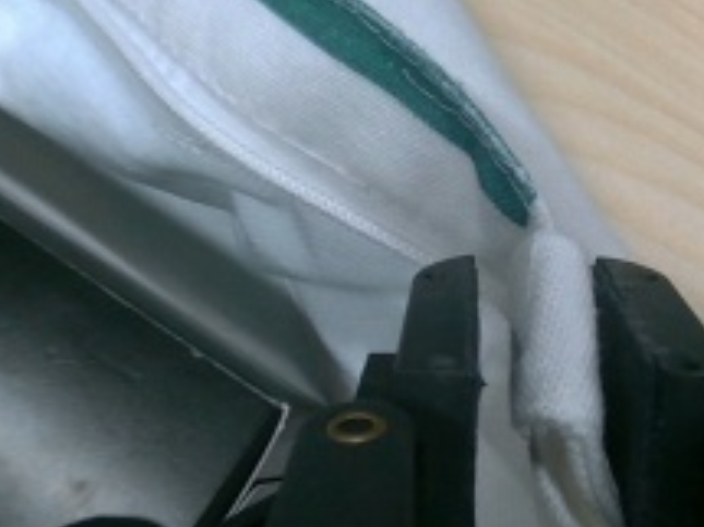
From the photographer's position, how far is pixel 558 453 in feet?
0.263

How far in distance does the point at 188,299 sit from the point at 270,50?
0.084 meters

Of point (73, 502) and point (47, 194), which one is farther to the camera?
point (47, 194)

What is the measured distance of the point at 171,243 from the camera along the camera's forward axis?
0.187m

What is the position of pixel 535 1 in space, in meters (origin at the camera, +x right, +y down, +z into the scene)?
(0.053, -0.076, 0.200)

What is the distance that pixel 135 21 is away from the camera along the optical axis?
12.6 centimetres

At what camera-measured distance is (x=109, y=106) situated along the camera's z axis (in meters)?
0.145

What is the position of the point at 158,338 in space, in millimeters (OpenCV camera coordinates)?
(-31, 13, 126)

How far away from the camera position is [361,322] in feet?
0.527

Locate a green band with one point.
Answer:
[338,34]

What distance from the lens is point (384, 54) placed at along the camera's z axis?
4.31 inches

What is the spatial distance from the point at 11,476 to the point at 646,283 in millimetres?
103

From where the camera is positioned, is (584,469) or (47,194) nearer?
(584,469)

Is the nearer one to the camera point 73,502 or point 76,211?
point 73,502

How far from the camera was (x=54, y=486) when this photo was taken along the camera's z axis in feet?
0.401

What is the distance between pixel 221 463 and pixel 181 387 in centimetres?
1.4

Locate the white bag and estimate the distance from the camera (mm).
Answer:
(273, 158), 114 mm

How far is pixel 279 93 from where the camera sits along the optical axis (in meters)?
0.115
